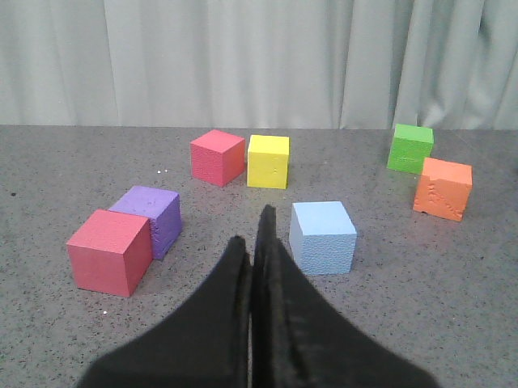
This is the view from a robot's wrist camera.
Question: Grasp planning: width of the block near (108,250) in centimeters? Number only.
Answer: 9.2

